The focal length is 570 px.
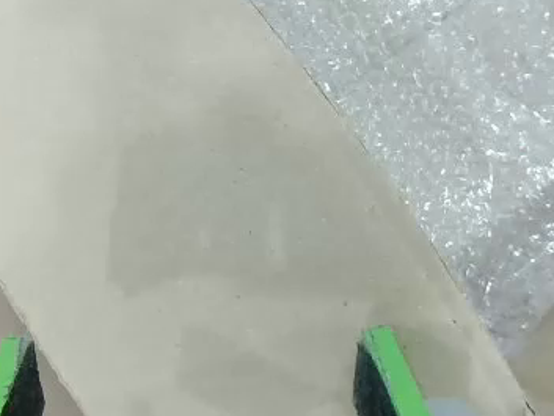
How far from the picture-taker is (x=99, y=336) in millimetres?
163

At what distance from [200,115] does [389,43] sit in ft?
0.410

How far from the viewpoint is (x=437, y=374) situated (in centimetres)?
14.4

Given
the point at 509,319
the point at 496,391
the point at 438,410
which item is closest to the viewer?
the point at 438,410

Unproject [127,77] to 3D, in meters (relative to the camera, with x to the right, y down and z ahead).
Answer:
(-0.041, -0.037, 0.153)

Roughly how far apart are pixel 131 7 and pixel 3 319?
160 mm

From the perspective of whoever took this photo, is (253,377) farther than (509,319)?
No

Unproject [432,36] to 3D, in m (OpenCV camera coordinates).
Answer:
(0.071, -0.075, 0.242)

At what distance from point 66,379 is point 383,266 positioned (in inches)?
4.09

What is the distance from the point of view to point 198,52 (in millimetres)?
149

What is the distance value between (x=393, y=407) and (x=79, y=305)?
99mm

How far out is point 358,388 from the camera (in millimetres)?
142

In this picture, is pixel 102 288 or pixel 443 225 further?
pixel 443 225

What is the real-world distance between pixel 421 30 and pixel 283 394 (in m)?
0.170

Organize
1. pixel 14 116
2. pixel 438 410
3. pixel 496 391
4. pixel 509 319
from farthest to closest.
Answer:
pixel 509 319
pixel 14 116
pixel 496 391
pixel 438 410

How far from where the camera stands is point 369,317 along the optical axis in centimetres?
14.7

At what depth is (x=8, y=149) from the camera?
0.164m

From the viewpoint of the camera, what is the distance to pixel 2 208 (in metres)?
0.166

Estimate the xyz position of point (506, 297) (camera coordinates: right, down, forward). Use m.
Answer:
(0.101, 0.039, 0.235)

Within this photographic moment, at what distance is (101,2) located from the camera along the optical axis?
153mm

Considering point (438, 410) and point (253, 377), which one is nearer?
point (438, 410)

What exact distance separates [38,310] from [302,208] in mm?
89

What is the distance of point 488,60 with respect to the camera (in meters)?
0.242
